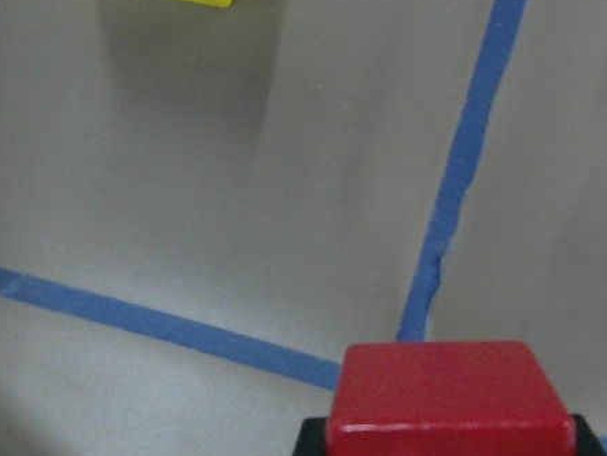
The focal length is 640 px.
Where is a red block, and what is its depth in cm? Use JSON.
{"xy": [449, 427], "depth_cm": 12.7}
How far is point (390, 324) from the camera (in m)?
0.215
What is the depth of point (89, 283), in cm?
22.1
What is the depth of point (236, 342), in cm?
21.9
